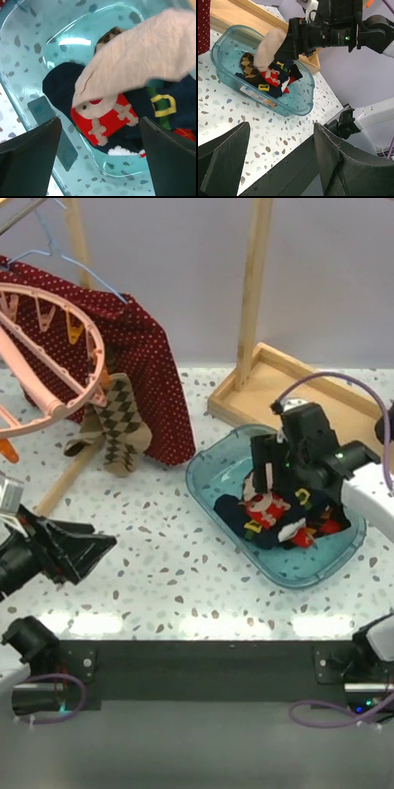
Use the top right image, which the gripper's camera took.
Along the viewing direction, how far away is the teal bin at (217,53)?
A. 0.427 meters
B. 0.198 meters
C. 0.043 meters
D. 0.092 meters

A

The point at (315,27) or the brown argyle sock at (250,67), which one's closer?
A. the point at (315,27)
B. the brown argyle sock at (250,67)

A

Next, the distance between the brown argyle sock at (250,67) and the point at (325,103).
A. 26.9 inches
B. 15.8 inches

B

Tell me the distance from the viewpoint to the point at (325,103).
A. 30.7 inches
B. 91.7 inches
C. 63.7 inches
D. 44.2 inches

A

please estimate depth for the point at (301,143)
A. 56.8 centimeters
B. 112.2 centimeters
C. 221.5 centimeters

A

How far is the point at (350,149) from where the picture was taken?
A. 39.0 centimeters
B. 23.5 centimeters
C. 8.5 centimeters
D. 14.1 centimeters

C

